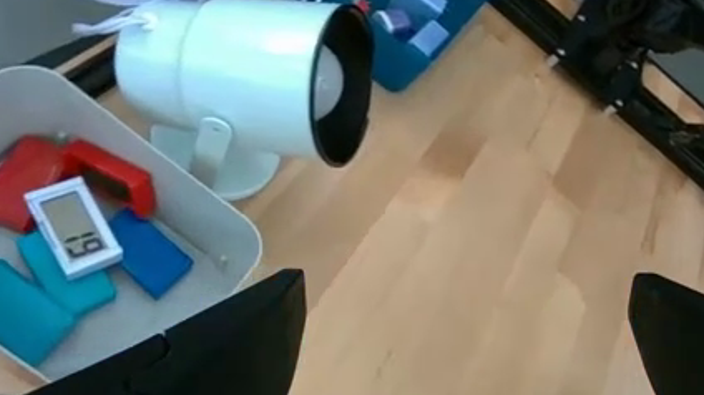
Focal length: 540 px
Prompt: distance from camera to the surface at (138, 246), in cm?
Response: 39.8

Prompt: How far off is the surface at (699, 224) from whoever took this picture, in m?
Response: 0.693

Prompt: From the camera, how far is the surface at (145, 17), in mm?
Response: 370

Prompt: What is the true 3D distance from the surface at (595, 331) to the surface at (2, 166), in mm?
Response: 536

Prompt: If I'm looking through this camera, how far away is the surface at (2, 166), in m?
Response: 0.388

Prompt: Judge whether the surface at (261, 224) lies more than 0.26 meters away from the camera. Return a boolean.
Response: True

